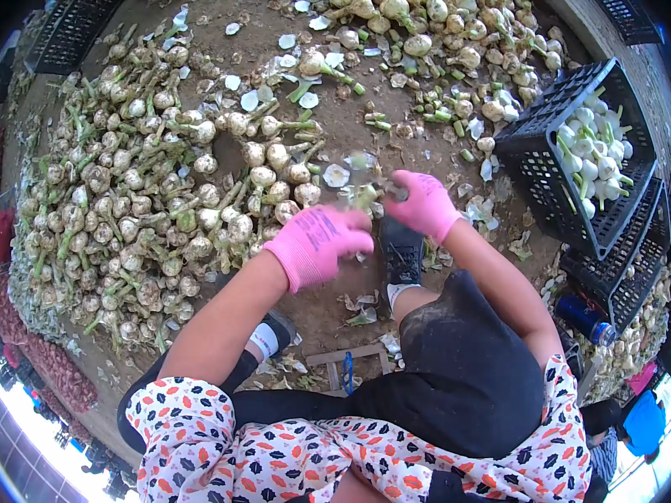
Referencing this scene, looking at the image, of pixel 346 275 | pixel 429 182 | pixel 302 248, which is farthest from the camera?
pixel 346 275

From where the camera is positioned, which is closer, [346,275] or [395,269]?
[395,269]

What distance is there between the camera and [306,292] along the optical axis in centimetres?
63.0

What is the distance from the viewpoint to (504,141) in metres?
0.412

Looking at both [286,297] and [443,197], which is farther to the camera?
[286,297]

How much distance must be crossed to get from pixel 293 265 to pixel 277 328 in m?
0.369

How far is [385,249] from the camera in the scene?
0.524 meters

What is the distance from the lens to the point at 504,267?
0.297 metres

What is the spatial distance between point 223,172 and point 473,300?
1.808 ft

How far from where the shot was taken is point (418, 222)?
34.7 cm

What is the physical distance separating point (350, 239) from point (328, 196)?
28.3 cm

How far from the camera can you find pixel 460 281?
273mm

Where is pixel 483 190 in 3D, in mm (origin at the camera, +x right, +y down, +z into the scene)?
(344, -145, 521)

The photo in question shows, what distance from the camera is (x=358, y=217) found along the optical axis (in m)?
0.294

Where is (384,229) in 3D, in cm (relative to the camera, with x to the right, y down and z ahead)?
(10.2, -4.6, 53.8)

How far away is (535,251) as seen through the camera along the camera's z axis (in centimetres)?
53.6

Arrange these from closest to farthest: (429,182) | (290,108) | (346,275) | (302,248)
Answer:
(302,248)
(429,182)
(290,108)
(346,275)

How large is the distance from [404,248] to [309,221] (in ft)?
0.932

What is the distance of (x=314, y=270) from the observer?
286 mm

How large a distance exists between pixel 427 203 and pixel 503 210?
34.1 centimetres

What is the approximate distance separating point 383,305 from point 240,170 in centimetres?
46.1

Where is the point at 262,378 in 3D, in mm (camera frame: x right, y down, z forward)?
(-241, 415, 751)
